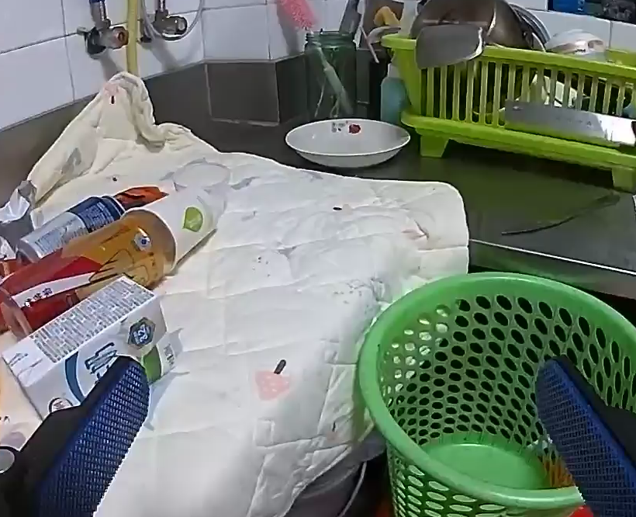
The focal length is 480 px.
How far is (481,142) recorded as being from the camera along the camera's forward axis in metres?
0.641

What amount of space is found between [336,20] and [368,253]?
0.717 m

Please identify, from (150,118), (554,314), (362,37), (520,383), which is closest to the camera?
(554,314)

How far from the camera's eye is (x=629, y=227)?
0.489 m

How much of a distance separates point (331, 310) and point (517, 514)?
218mm

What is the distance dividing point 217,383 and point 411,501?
20.0 centimetres

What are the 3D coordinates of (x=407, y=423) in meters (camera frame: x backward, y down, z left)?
(-0.507, 0.186, -0.099)

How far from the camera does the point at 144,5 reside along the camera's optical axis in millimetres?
698

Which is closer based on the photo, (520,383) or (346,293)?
(346,293)

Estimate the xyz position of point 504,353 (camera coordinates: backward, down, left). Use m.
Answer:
(-0.498, 0.109, -0.207)

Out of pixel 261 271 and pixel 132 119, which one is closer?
pixel 261 271

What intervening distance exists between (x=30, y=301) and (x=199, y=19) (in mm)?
736

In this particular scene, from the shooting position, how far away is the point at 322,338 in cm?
36.1

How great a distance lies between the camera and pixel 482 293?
47.0cm

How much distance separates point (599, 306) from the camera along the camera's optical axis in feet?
1.365

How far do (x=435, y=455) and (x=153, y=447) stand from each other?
394mm

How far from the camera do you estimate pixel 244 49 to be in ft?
2.771

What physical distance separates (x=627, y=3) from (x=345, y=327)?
88.0 cm

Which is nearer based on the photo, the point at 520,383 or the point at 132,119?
the point at 520,383

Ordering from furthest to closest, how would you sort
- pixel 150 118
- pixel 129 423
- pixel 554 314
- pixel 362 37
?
pixel 362 37 > pixel 150 118 > pixel 554 314 > pixel 129 423

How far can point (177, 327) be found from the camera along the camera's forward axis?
368 mm

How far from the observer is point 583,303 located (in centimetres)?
42.8

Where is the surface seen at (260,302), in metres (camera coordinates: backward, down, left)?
(-0.392, 0.036, 0.048)
